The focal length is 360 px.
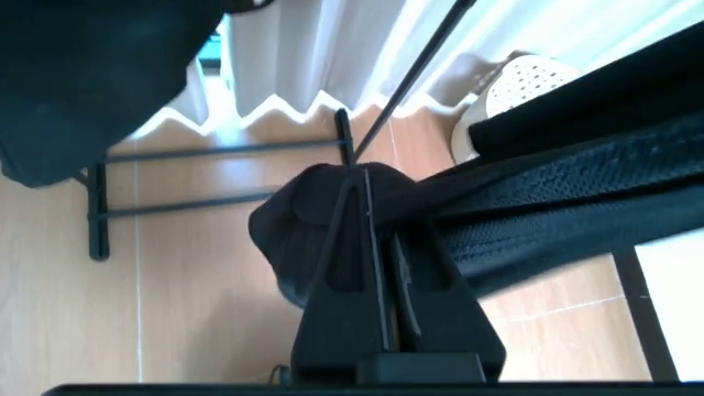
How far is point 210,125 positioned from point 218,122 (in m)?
0.026

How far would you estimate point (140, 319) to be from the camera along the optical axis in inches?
38.08

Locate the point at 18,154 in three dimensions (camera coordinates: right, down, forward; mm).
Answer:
(-326, -41, 355)

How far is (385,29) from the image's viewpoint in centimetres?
86.6

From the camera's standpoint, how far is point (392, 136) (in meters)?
1.312

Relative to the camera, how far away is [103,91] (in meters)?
0.363

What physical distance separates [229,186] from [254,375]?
553 millimetres

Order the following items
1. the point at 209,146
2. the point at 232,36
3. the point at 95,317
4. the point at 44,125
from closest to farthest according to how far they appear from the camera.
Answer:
1. the point at 44,125
2. the point at 232,36
3. the point at 95,317
4. the point at 209,146

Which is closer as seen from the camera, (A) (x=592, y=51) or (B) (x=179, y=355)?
(B) (x=179, y=355)

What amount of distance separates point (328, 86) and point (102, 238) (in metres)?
0.806

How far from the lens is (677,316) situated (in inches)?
47.28

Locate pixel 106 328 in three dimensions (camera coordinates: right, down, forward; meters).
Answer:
(-0.636, 0.346, 0.943)

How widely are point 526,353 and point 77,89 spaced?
4.452 feet

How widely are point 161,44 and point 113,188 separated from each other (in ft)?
2.750

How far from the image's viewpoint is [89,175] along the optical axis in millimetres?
998

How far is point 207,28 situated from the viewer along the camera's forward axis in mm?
431

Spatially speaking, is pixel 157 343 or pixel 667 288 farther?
pixel 667 288

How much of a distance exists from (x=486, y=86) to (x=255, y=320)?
1.038 metres

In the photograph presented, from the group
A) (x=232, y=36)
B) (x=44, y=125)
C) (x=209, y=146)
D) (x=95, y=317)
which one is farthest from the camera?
(x=209, y=146)

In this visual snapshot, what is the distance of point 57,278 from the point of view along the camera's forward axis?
94.6cm

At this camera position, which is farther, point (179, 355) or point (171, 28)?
point (179, 355)

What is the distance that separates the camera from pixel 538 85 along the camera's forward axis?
124.7 cm

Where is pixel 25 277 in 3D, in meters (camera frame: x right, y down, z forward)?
(-0.834, 0.210, 0.930)
